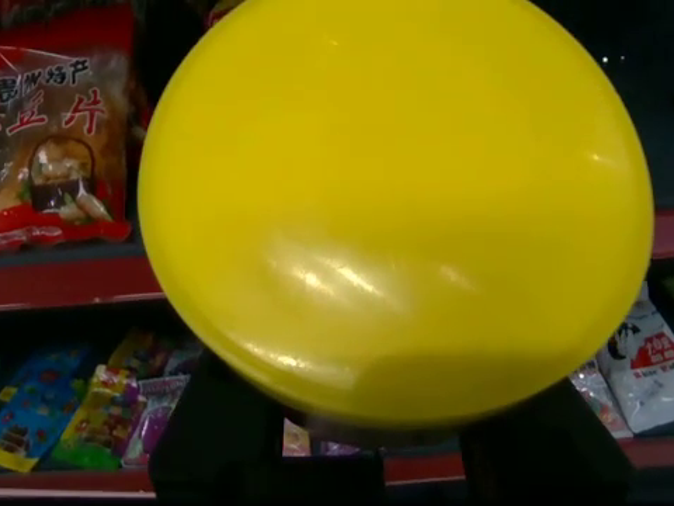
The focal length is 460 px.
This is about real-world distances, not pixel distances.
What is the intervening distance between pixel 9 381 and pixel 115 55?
0.659 m

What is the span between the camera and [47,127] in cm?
42.8

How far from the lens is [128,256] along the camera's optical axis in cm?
39.1

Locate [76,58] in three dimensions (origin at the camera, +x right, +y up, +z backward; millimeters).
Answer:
(-267, 199, -462)

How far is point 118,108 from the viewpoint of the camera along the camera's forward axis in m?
0.461

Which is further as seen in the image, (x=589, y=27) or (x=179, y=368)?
(x=179, y=368)

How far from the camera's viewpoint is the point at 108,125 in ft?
1.455

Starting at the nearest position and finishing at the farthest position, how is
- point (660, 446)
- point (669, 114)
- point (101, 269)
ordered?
point (101, 269), point (669, 114), point (660, 446)

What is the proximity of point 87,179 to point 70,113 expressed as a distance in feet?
0.251

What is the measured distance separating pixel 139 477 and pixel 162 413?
3.57 inches

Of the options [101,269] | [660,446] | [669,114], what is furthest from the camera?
[660,446]

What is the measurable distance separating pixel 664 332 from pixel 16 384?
107.6 cm

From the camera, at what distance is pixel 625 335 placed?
2.325 ft

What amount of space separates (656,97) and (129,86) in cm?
59.0

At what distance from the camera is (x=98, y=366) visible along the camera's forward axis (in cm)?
77.3

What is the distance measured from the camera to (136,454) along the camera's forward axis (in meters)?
0.661

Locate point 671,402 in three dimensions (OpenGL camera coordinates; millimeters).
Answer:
(483, -216, -660)

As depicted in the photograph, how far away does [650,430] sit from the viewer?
2.140 feet

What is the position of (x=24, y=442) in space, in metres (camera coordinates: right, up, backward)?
(-0.496, -0.300, -0.702)

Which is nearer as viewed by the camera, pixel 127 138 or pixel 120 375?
pixel 127 138

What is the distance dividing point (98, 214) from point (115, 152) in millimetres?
78

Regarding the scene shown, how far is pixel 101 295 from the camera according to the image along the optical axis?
39.8 centimetres

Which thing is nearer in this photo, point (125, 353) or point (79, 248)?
point (79, 248)
